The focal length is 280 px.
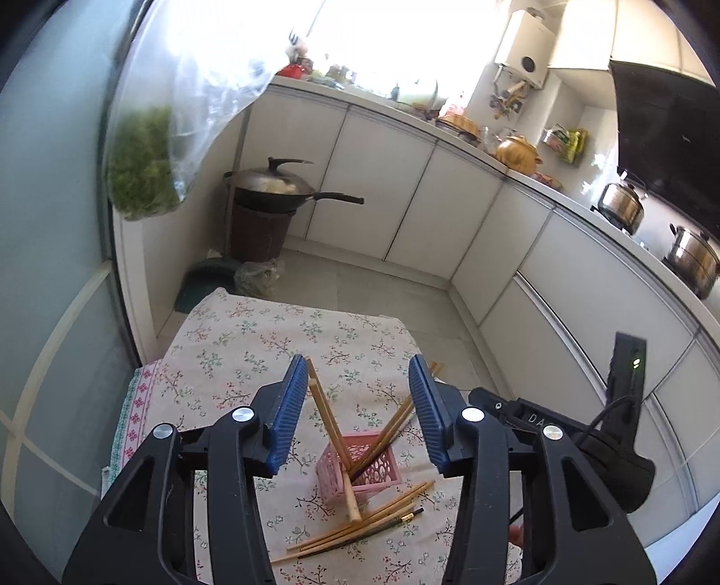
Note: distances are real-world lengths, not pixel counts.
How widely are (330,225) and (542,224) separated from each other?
0.93 m

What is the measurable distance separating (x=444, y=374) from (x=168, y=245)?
3.405 ft

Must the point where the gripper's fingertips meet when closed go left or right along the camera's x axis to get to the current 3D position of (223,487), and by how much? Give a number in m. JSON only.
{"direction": "left", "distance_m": 0.034}

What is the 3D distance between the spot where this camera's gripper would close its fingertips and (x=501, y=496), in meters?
0.09

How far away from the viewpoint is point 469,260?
136.9 centimetres

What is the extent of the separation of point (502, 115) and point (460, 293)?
127.2cm

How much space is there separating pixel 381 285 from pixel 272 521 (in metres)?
1.19

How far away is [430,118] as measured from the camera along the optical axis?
1308 millimetres

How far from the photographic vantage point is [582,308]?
67.7 centimetres

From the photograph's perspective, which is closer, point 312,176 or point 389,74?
point 312,176

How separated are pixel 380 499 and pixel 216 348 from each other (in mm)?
369

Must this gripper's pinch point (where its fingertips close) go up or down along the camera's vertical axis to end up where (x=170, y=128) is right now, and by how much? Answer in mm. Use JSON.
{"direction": "up", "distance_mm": 165}

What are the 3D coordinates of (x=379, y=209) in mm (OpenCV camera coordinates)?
(89, -385, 1227)

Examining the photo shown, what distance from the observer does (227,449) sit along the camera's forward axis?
0.06 metres

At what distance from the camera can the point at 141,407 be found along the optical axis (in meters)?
0.29

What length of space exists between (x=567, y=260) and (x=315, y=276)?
1.04m

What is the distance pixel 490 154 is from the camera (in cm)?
124.4

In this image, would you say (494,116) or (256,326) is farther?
(494,116)

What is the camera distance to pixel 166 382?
1.141 ft

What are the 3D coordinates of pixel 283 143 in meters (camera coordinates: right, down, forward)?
(-0.315, -0.621, 0.995)

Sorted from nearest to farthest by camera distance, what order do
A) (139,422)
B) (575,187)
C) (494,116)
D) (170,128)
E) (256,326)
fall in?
(170,128)
(139,422)
(256,326)
(575,187)
(494,116)

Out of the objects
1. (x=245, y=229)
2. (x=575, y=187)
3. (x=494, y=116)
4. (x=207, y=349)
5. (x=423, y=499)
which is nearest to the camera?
(x=423, y=499)

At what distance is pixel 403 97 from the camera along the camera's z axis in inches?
48.62

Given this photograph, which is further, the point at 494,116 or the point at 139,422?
the point at 494,116

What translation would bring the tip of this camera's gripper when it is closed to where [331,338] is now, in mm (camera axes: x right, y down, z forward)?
(-59, 56, 434)

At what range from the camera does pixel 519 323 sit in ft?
3.12

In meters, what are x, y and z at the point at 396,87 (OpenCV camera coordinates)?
(0.219, -1.253, 1.336)
